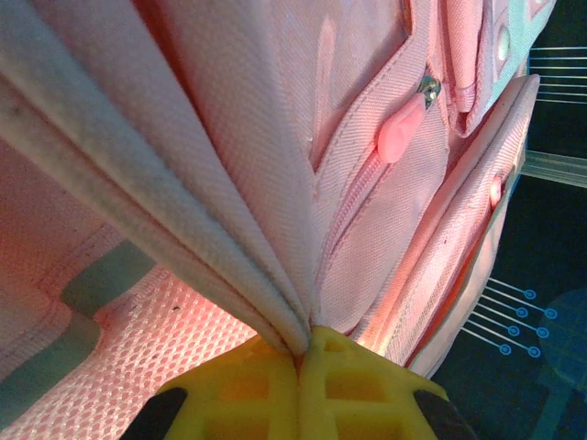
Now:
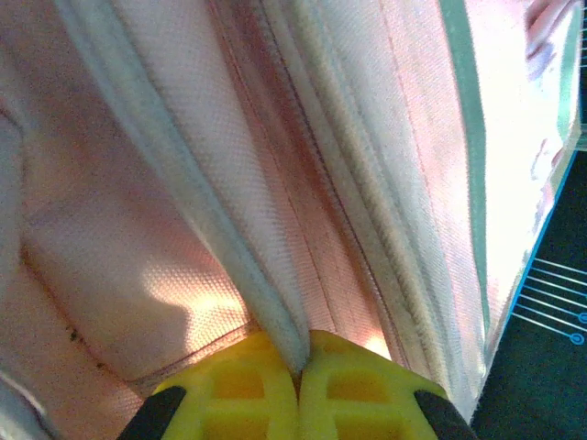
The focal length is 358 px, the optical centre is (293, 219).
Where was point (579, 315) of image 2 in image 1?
[509, 328]
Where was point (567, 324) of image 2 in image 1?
[499, 336]
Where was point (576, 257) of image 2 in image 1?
[512, 274]
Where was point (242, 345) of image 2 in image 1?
moved
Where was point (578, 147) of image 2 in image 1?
[521, 171]
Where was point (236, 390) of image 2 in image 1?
on the gripper
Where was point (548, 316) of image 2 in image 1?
[485, 329]
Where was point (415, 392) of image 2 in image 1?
on the gripper
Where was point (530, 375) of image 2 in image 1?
[463, 381]
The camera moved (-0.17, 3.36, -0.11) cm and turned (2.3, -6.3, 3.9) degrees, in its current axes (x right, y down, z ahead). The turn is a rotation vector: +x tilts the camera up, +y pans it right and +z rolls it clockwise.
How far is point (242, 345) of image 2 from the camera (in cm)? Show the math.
Same point in image 1: it moved, so can't triangulate
Estimated depth ≈ 7.7 cm
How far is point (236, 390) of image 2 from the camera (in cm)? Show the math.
Same point in image 1: it moves with the camera, so can't triangulate
Estimated depth ≈ 6.7 cm
